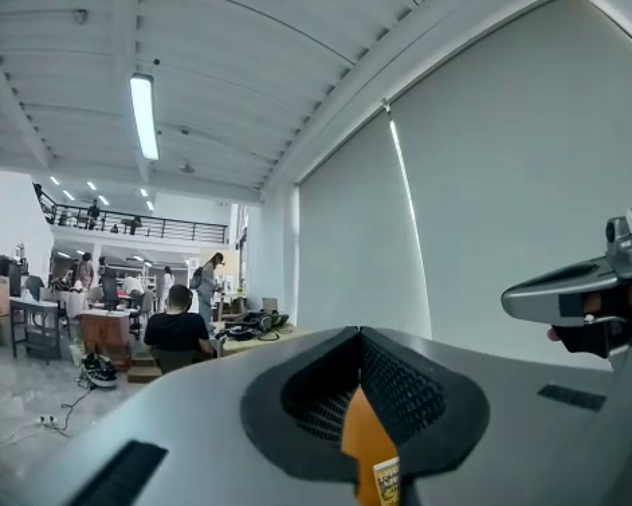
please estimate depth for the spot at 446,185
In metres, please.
0.97 meters
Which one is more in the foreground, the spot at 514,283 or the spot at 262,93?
The spot at 514,283
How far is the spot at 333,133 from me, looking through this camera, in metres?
1.76 meters
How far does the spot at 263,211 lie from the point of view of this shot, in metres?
3.32 meters
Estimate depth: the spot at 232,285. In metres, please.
4.69 meters
